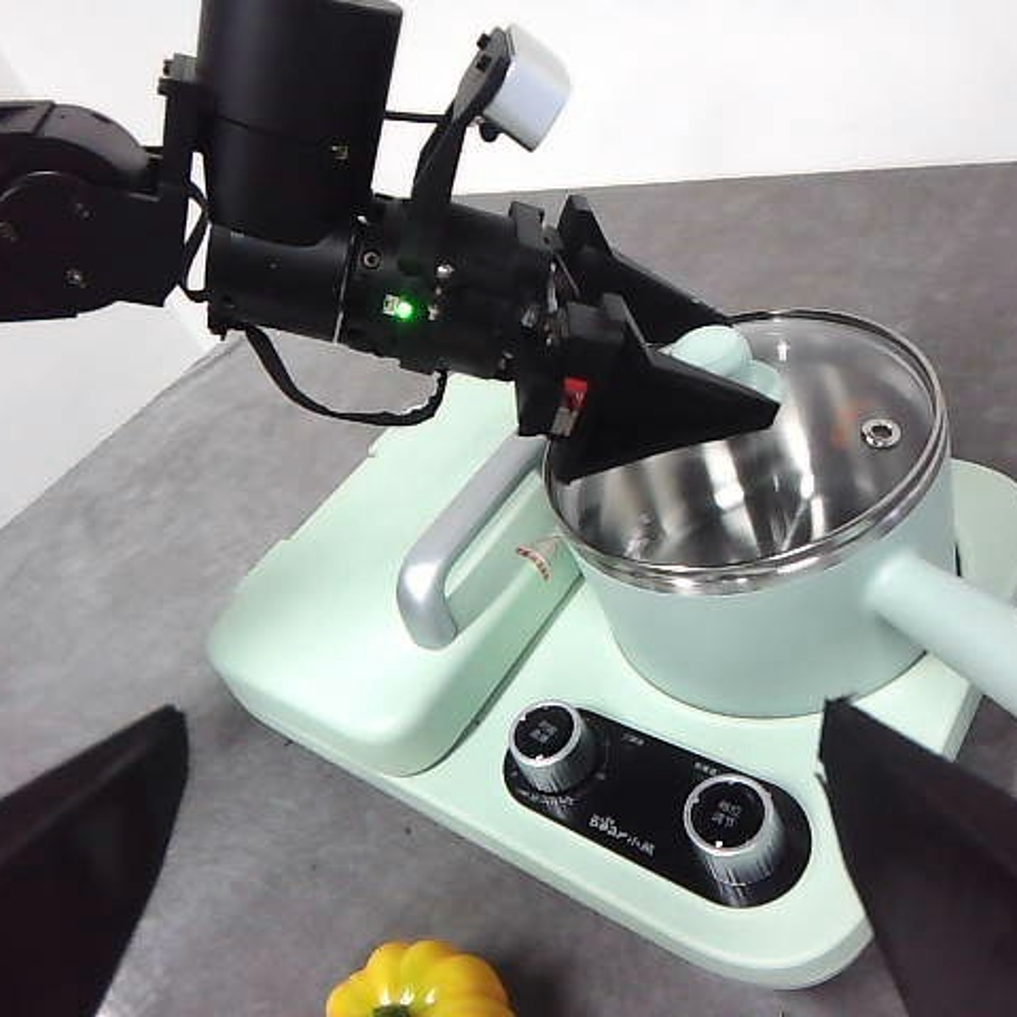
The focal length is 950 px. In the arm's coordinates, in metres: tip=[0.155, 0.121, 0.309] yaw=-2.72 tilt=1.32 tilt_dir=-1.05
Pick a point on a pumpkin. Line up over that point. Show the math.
Pumpkin: at (412, 979)
Where the gripper would land: below the image
Offset right in the image: about -0.135 m
Offset up in the image: about 0.107 m
Image right, in the arm's axes = (cos(yaw), sin(yaw)) = (cos(-2.72), sin(-2.72)) = (-0.912, -0.409)
Image up, in the arm's axes = (-sin(yaw), cos(yaw)) = (0.409, -0.912)
Move = offset right * image right + offset up * image up = -0.135 * (-0.912, -0.409) + 0.107 * (0.409, -0.912) = (0.167, -0.042) m
Target = tip + move = (0.155, 0.121) + (0.167, -0.042) = (0.322, 0.079) m
Distance to move = sqrt(0.167^2 + (-0.042)^2) = 0.172 m
Lined up to begin with (within 0.02 m)? 0.172 >= 0.02, so no
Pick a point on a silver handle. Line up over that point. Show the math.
Silver handle: at (422, 583)
Where the gripper would land: below the image
Offset right in the image: about -0.104 m
Offset up in the image: about 0.240 m
Image right, in the arm's axes = (cos(yaw), sin(yaw)) = (cos(-2.72), sin(-2.72)) = (-0.912, -0.409)
Image up, in the arm's axes = (-sin(yaw), cos(yaw)) = (0.409, -0.912)
Move = offset right * image right + offset up * image up = -0.104 * (-0.912, -0.409) + 0.240 * (0.409, -0.912) = (0.193, -0.176) m
Target = tip + move = (0.155, 0.121) + (0.193, -0.176) = (0.348, -0.055) m
Distance to move = sqrt(0.193^2 + (-0.176)^2) = 0.261 m
Lined up to begin with (within 0.02 m)? 0.261 >= 0.02, so no
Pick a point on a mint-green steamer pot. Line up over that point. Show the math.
Mint-green steamer pot: at (770, 571)
Where the gripper would land: below the image
Offset right in the image: about 0.040 m
Offset up in the image: about 0.173 m
Image right, in the arm's axes = (cos(yaw), sin(yaw)) = (cos(-2.72), sin(-2.72)) = (-0.912, -0.409)
Image up, in the arm's axes = (-sin(yaw), cos(yaw)) = (0.409, -0.912)
Move = offset right * image right + offset up * image up = 0.040 * (-0.912, -0.409) + 0.173 * (0.409, -0.912) = (0.034, -0.174) m
Target = tip + move = (0.155, 0.121) + (0.034, -0.174) = (0.189, -0.053) m
Distance to move = sqrt(0.034^2 + (-0.174)^2) = 0.177 m
Lined up to begin with (within 0.02 m)? 0.177 >= 0.02, so no
